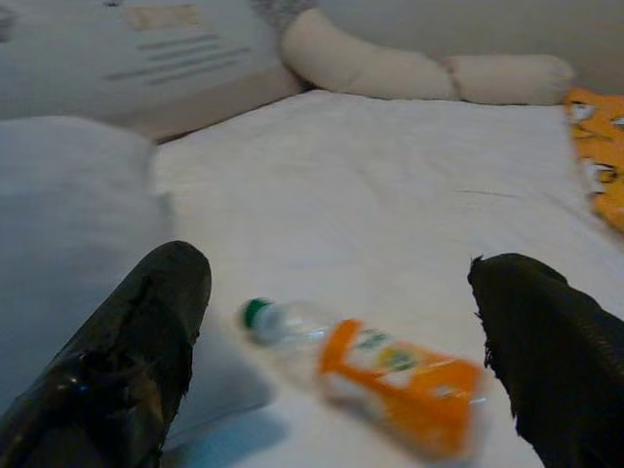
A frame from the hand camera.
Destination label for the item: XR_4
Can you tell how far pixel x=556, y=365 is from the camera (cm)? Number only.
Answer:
6.9
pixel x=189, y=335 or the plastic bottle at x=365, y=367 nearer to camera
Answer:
pixel x=189, y=335
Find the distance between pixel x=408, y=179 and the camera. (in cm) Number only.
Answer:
59.5
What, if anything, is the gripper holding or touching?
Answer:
Nothing appears to be held.
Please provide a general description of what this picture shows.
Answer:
Two dark gripper fingers extend over a white, bed-like surface on which a clear bottle with a green cap and an orange label is lying, with cushions and an orange patterned fabric item around it.
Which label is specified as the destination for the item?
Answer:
XR_4
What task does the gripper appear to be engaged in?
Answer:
Apparently reaching to pick something up.
